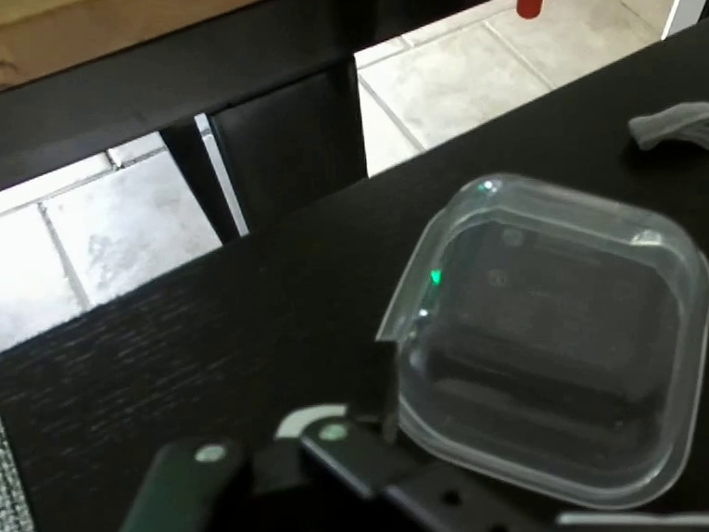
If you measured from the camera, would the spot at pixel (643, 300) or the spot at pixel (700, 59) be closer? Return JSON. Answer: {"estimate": "spot at pixel (643, 300)"}
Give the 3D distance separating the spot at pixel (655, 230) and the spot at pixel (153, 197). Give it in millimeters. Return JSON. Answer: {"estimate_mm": 1151}
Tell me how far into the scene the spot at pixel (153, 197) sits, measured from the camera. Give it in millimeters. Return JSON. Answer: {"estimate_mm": 1243}
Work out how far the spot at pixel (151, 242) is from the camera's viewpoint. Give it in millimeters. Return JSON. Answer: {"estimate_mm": 1193}
